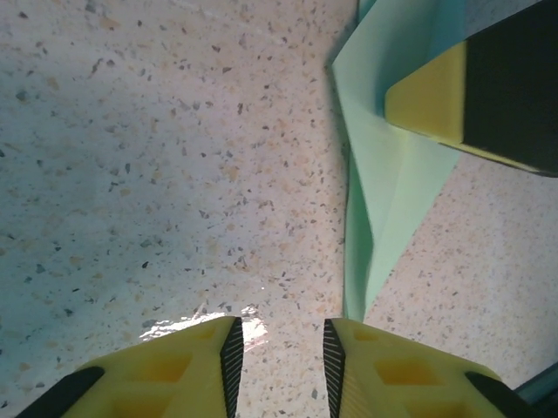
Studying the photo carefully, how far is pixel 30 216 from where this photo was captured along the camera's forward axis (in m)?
0.093

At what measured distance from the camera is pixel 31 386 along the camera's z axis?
0.315 feet

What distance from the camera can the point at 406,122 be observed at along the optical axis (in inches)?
5.58

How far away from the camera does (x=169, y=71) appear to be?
11.2 centimetres

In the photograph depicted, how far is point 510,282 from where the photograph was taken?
27.4cm

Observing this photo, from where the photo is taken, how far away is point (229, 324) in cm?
8.2

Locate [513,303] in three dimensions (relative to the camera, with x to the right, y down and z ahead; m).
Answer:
(0.197, 0.080, 0.282)

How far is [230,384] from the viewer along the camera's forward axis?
76 millimetres

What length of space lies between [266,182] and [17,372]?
0.321 feet

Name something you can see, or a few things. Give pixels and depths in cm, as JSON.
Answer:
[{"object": "paper", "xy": [384, 183], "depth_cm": 17.6}]

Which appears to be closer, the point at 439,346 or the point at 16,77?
the point at 16,77

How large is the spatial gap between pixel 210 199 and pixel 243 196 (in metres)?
0.014

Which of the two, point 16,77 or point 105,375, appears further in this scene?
point 16,77

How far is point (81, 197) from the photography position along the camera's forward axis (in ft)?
0.328

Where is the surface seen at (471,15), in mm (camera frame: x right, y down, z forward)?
(122, -123, 214)

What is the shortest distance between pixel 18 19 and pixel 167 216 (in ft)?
0.218

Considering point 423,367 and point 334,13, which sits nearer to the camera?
point 423,367

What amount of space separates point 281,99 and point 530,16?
8.7cm
